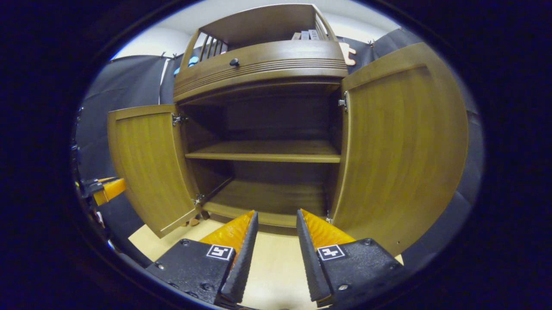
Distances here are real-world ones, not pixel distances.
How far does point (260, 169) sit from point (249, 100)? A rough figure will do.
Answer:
44 centimetres.
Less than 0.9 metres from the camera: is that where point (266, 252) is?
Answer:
Yes.
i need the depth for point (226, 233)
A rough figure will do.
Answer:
9 centimetres.
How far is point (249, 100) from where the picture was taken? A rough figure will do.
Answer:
62 centimetres.
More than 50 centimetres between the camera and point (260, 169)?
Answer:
Yes.
